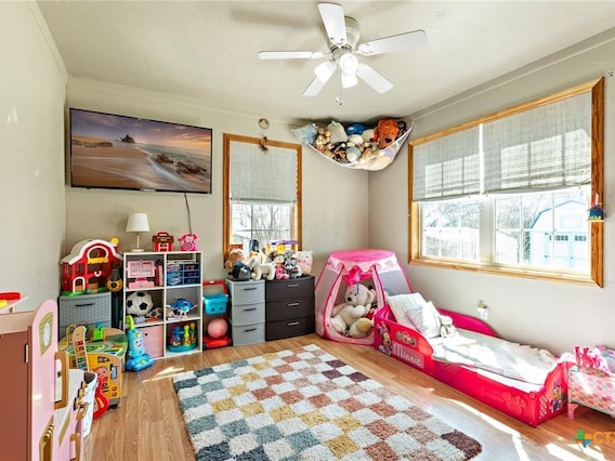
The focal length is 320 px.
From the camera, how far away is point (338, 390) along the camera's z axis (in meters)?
2.36

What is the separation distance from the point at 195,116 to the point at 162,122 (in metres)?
0.39

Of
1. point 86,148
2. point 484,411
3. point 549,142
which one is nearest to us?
point 484,411

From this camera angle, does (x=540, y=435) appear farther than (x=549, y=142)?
No

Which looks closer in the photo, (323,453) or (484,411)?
(323,453)

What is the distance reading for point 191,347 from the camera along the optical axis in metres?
3.24

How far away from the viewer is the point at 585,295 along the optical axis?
2.28 m

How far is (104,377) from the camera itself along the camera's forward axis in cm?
217

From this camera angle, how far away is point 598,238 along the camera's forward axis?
7.28ft

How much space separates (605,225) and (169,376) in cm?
355

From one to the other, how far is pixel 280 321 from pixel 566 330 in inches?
102

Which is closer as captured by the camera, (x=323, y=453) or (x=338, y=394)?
(x=323, y=453)

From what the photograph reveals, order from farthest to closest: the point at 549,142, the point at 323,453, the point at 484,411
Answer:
the point at 549,142 > the point at 484,411 > the point at 323,453

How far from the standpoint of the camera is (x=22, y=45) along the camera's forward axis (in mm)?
1866

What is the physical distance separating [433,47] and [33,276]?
3.19m

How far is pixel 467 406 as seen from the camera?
2.13 meters

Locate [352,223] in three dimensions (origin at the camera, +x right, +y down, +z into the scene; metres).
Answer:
(0.64, -0.10, 4.47)

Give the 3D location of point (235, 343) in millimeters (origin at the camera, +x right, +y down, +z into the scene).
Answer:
(-748, 1185, 3352)

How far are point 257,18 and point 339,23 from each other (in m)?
0.62

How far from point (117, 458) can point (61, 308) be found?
1.48 metres

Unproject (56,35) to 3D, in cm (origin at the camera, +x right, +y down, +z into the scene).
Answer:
(-178, -139, 233)

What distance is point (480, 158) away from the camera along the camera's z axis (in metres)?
3.03

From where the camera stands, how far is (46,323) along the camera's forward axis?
1.07 meters
